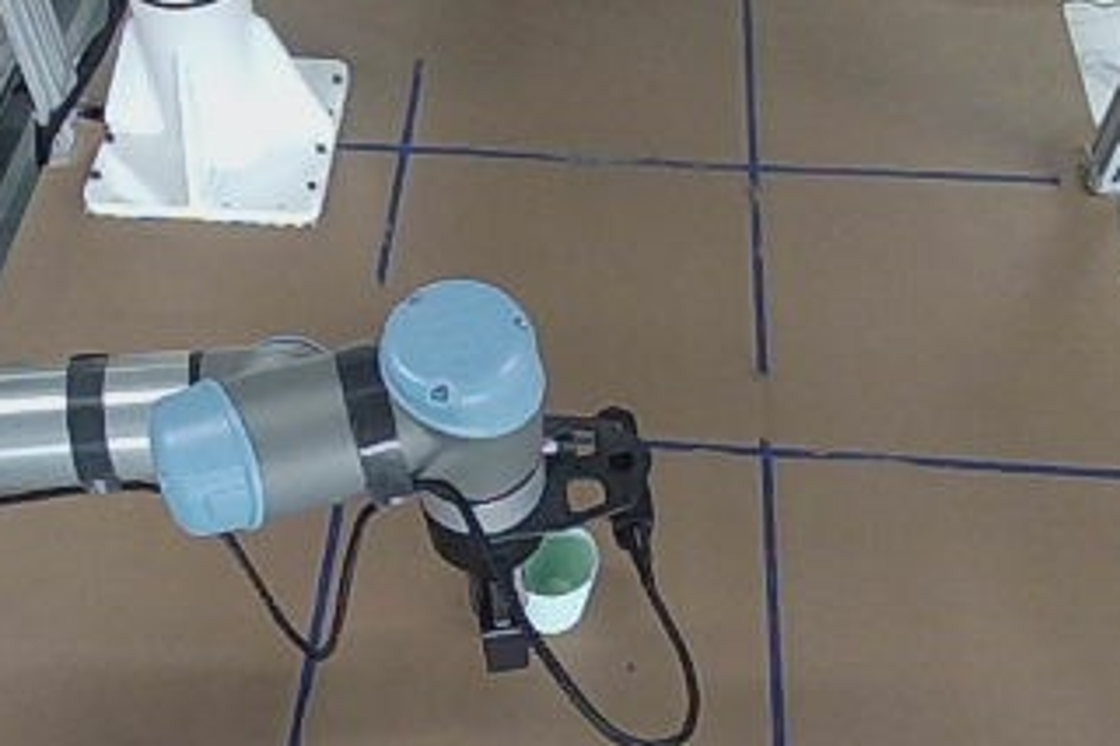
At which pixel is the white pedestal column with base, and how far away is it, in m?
(215, 117), 1.383 m
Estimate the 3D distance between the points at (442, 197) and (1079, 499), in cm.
73.3
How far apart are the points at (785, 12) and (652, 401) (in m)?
0.661
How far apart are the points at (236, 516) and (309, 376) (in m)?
0.077
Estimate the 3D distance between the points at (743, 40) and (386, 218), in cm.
53.1
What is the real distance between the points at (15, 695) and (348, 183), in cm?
66.6
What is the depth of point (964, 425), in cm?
126.1
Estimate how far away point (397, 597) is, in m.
1.147
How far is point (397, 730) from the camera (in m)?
1.074
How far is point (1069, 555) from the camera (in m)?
1.175
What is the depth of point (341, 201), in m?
1.435
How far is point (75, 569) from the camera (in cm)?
116.1
